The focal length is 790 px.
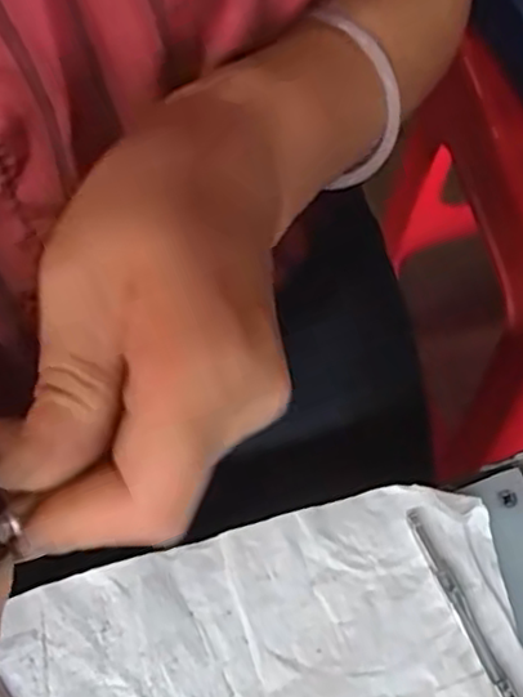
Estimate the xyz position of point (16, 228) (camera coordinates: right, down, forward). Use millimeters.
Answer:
(-76, -35, 266)

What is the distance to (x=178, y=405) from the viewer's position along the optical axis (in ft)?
0.59

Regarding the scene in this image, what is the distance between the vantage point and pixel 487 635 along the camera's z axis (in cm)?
23.3

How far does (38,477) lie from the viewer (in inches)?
7.37

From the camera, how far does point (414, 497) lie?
252mm

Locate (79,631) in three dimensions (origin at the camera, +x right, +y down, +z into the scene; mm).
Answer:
(-58, 91, 243)

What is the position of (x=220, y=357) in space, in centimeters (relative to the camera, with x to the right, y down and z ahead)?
(-0.9, 0.3, 18.2)

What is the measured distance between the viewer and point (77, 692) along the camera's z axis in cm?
23.4

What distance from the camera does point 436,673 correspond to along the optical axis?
9.08 inches

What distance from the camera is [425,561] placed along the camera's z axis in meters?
0.25

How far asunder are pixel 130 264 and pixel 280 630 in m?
0.12

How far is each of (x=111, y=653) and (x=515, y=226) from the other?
1.364 ft

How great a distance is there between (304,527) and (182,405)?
0.300 ft

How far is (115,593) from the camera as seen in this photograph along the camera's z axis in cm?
24.6

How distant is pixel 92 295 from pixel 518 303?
41.7 centimetres

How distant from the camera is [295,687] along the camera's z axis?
9.11 inches
